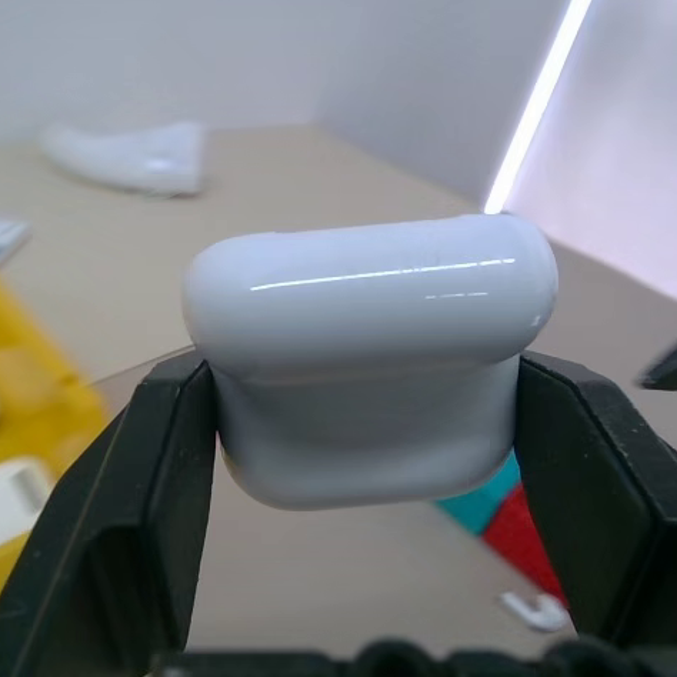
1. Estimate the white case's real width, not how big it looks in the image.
0.047 metres
